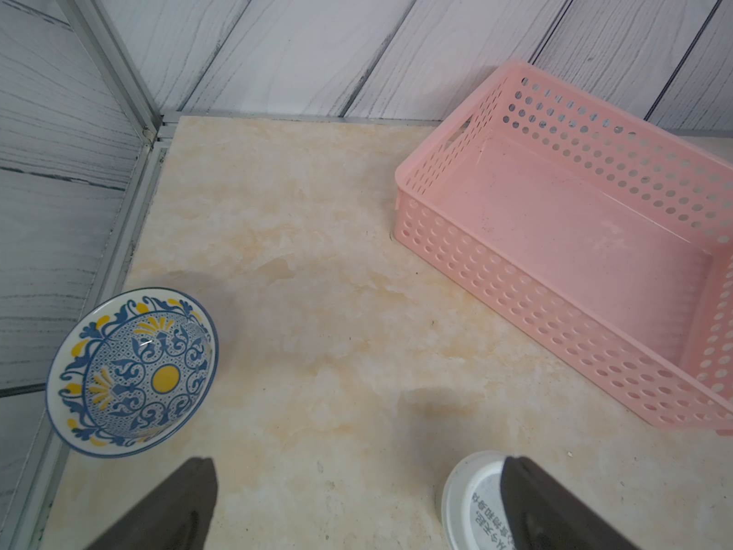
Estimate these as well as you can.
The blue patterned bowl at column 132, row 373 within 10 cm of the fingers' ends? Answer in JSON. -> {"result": false}
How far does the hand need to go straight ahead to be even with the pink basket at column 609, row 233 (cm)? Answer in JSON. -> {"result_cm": 28.8}
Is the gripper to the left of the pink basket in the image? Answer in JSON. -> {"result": true}
